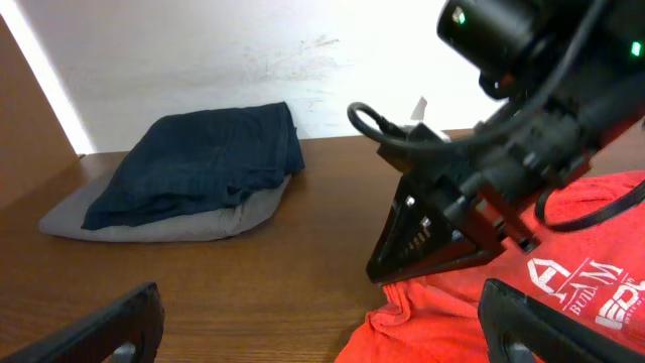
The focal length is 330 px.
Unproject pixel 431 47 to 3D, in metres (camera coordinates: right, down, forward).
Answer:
(0.178, -0.222, 0.539)

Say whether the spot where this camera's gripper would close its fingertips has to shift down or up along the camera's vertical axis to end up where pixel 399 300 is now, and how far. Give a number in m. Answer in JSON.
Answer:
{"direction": "down", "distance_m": 0.066}

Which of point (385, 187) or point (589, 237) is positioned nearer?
point (589, 237)

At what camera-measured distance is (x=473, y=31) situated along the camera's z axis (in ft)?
0.677

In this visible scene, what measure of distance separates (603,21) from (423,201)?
126mm

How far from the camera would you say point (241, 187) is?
408 millimetres

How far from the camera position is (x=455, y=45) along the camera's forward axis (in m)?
0.224

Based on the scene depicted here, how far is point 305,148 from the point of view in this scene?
59.3cm

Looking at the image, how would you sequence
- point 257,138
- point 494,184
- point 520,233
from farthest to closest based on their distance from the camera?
point 257,138, point 520,233, point 494,184

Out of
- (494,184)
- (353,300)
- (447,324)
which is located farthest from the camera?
(353,300)

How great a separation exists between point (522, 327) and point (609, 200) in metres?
0.415

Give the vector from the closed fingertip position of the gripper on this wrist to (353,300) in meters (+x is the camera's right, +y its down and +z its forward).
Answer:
(0.027, 0.074, 0.201)

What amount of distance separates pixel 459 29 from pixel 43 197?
2.145 feet

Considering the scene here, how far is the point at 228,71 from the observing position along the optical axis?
0.583 meters

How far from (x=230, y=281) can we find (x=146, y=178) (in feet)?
0.629

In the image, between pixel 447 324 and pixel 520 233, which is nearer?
pixel 520 233

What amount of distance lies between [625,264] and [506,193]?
218 millimetres

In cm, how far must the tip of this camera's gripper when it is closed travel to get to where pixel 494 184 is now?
13.4

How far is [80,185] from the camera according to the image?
56.3 cm

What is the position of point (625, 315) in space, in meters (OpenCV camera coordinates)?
(0.234, 0.103, 0.252)

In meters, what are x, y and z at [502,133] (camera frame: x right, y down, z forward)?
(0.101, -0.028, 0.184)

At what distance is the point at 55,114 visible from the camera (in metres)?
0.624

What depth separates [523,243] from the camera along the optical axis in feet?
0.723

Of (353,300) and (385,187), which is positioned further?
(385,187)

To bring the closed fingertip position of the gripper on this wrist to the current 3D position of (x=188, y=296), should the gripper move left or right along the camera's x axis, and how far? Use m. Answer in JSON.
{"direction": "left", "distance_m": 0.131}

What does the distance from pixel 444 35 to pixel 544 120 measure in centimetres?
9.0

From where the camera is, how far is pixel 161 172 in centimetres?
43.1
